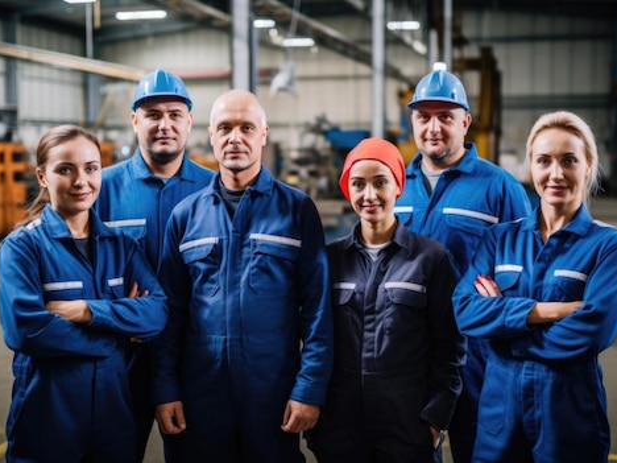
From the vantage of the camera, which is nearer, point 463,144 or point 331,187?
point 463,144

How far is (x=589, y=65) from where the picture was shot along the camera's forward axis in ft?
90.0

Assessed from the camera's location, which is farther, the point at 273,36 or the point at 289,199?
the point at 273,36

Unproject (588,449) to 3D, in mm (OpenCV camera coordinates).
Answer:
(831, 646, 2049)

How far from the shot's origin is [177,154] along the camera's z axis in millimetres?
2760

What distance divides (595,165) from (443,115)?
0.75 meters

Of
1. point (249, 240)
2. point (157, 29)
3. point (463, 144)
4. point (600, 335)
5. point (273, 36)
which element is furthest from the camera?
point (157, 29)

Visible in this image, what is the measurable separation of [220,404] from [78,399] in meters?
0.46

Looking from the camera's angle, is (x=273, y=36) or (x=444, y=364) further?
(x=273, y=36)

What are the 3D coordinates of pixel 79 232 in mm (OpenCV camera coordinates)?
(-768, 4, 2305)

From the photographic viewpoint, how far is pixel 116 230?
2.43m

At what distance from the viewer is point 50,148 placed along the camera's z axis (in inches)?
87.6

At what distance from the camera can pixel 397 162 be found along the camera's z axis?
2366 millimetres

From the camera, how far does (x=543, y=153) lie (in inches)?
83.3

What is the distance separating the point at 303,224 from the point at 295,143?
76.5 ft

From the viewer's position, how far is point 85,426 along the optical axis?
7.14ft

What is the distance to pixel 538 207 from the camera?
225 cm

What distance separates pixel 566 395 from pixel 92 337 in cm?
146

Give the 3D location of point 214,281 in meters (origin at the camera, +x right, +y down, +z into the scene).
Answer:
(-0.32, 0.17, 2.35)

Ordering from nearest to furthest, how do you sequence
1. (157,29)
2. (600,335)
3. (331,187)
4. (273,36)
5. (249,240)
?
(600,335), (249,240), (331,187), (273,36), (157,29)

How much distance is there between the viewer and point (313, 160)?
13243 millimetres

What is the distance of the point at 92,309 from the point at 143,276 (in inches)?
10.3

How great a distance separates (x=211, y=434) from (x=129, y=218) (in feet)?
2.99
